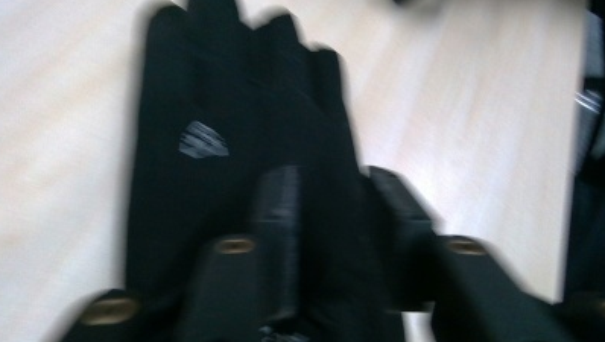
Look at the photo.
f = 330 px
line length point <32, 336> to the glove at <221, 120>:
11.5 cm.
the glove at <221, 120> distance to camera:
16.3 cm.
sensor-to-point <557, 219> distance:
18.9 cm.
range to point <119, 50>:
17.9 cm.
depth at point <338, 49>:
20.8 cm.
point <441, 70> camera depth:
21.8 cm.
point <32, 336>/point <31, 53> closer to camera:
Point <32, 336>.
